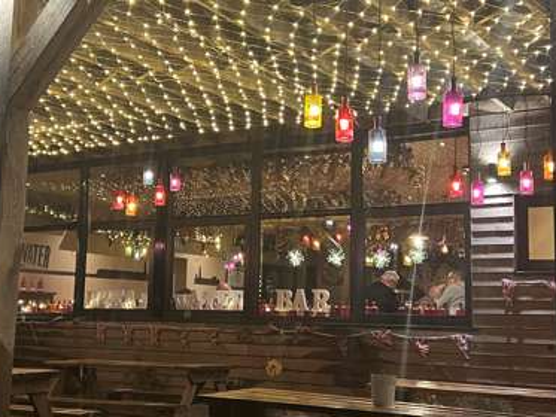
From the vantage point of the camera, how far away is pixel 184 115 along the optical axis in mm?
9390

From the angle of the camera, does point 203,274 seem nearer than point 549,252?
No

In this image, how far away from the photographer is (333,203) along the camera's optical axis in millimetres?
9221

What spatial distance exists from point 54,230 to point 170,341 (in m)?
2.86

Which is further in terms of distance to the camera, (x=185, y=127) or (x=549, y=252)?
(x=185, y=127)

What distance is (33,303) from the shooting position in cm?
1170

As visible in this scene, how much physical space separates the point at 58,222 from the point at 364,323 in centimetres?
491

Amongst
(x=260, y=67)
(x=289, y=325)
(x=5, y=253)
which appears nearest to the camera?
(x=5, y=253)

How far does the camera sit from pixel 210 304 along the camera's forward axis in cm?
982

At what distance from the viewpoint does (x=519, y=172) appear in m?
8.14

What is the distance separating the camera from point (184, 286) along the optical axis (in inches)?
410

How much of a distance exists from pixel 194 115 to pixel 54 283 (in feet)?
14.1

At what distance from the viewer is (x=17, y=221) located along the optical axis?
4610mm

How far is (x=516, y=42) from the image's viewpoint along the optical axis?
6730 mm

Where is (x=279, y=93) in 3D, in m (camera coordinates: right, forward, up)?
(0.01, 8.34, 1.17)

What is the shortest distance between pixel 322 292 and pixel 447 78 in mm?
2780

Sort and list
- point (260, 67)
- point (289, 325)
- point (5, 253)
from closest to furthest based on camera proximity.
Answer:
1. point (5, 253)
2. point (260, 67)
3. point (289, 325)

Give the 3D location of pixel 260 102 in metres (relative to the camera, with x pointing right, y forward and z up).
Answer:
(-0.19, 8.73, 1.13)

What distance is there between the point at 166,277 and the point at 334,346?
2583 mm

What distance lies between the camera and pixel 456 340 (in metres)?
8.11

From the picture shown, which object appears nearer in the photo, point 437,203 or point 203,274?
point 437,203

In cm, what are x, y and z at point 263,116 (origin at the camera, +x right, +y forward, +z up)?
(-17, 933, 104)

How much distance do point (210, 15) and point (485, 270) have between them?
12.5 feet
